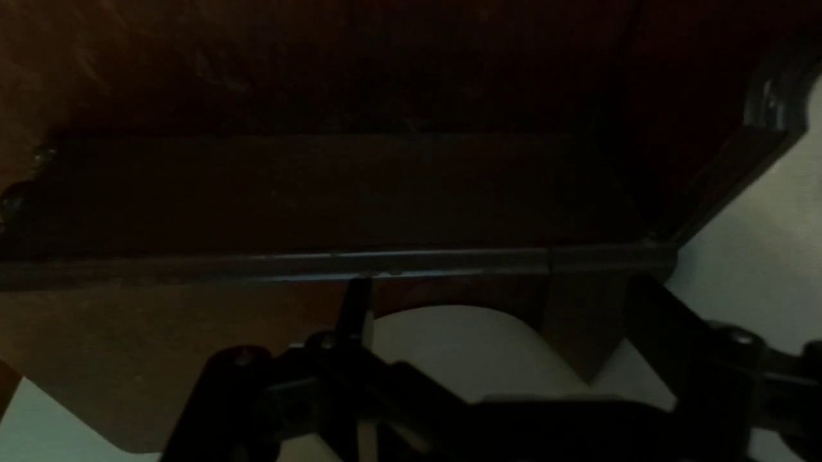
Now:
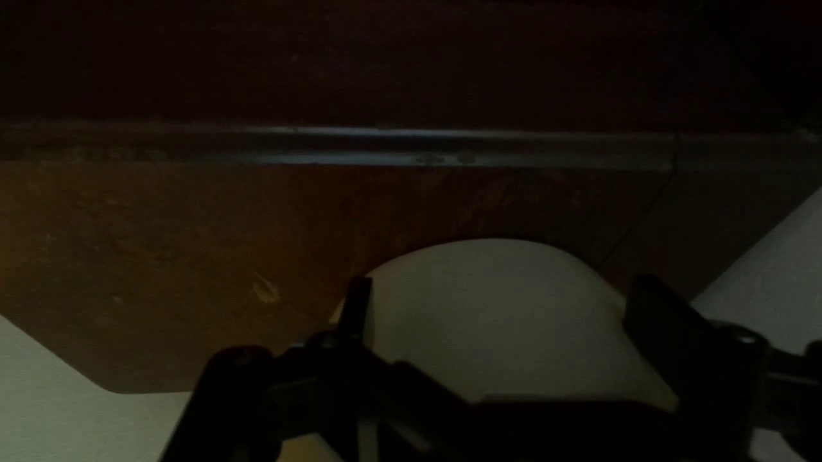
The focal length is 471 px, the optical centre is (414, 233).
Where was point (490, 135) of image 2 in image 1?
[411, 254]
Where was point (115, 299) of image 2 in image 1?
[136, 377]
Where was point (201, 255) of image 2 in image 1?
[204, 343]
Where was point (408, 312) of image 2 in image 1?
hidden
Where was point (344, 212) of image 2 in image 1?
[309, 310]
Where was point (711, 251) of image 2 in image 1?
[608, 324]
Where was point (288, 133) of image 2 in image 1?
[265, 260]
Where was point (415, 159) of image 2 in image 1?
[356, 275]
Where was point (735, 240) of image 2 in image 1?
[623, 315]
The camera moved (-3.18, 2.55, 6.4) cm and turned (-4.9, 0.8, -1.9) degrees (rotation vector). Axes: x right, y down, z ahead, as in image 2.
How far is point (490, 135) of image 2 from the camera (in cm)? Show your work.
Same point in image 1: (411, 254)
Lens distortion: small
Corrected for the turn = (411, 254) rotated by (4.9, -0.8, 1.9) degrees = (404, 213)
Parallax in x = 404 - 490 = -86 px
Pixels from centre = 404 - 414 = -10 px
Depth = (focal length * move right - pixels from centre * move ahead) / parallax = (471 * (-3.18) - (-10) * 6.4) / (-86) = (-1497.78 - (-64)) / (-86) = -1433.78 / (-86) = 16.7 cm
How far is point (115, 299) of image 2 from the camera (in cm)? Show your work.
Same point in image 1: (136, 377)
Lens distortion: small
Corrected for the turn = (136, 377) rotated by (4.9, -0.8, 1.9) degrees = (129, 326)
Parallax in y = 326 - 299 = 27 px
Pixels from centre = 326 - 233 = 93 px
Depth = (focal length * move down - pixels from centre * move ahead) / parallax = (471 * 2.55 - 93 * 6.4) / 27 = (1201.05 - 595.2) / 27 = 605.85 / 27 = 22.4 cm
